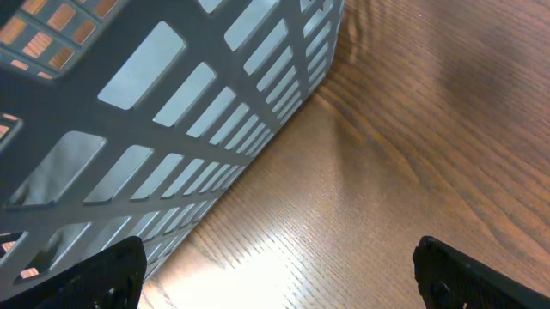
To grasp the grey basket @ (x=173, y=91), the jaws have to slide left.
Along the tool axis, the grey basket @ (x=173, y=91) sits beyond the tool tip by fifteen millimetres.
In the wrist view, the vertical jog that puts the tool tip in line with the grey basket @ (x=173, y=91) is fifty-two millimetres up.
